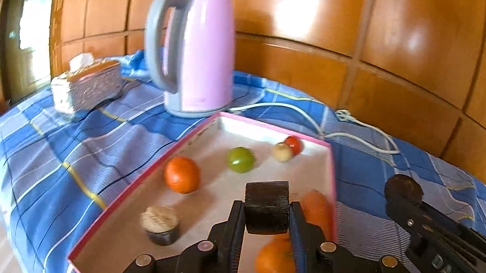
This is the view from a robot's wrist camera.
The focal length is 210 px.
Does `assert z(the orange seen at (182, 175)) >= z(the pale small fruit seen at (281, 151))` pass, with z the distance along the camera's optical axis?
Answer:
no
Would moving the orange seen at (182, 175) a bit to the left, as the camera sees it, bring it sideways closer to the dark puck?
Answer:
no
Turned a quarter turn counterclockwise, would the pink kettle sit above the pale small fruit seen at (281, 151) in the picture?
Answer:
no
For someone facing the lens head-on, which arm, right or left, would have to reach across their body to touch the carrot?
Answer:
right
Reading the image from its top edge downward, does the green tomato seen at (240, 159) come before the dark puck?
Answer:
yes
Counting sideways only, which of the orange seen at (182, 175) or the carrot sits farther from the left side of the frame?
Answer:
the carrot
